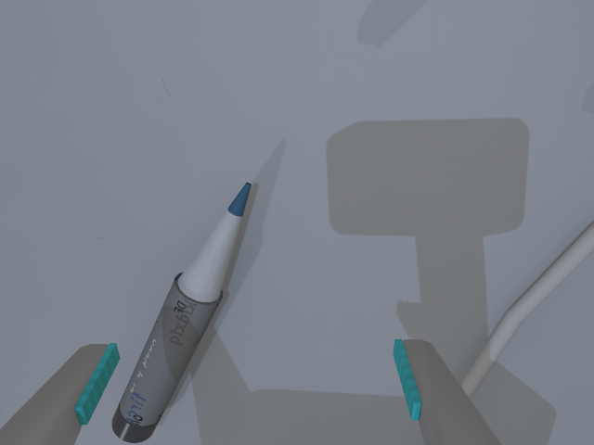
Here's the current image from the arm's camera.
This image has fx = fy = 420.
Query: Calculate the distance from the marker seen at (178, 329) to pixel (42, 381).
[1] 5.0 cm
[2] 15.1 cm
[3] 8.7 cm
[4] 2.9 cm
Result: 3
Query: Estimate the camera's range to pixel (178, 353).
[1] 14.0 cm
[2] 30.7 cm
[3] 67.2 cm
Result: 1
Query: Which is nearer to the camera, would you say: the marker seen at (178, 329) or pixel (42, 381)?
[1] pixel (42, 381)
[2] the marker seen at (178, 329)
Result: 2
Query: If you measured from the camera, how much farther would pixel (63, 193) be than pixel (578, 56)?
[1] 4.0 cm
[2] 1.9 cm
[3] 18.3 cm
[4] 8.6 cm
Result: 1
